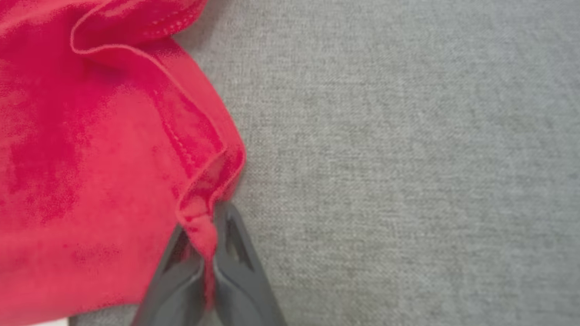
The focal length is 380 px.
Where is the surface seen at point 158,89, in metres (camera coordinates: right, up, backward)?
(-0.045, 0.025, -0.128)

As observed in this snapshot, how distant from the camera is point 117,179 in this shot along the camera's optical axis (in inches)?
4.25

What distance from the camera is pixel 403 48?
6.01 inches

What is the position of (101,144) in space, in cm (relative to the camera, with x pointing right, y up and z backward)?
(-6.0, 0.7, -11.4)

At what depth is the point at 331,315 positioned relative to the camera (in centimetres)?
8.9

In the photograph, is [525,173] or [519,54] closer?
[525,173]

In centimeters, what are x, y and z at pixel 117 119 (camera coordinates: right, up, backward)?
(-5.7, 1.5, -12.1)

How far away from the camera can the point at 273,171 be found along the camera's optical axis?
0.114 metres

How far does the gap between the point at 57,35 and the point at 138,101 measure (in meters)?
0.033

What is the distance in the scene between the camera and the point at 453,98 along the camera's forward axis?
0.136 m

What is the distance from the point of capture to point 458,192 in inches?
4.43

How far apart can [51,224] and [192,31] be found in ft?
0.326

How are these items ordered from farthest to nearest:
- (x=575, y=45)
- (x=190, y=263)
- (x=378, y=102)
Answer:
(x=575, y=45) > (x=378, y=102) > (x=190, y=263)

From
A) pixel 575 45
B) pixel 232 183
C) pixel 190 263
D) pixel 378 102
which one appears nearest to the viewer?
pixel 190 263

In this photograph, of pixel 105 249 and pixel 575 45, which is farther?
pixel 575 45

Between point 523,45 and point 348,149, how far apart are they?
8.4 cm

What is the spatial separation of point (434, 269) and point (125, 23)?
12.4 cm

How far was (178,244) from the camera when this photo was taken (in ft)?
0.286

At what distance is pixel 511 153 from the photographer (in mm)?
122

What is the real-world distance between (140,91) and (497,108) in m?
0.117

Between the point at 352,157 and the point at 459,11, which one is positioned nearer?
the point at 352,157

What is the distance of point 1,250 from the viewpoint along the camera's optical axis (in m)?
0.088

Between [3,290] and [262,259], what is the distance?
6.9 centimetres
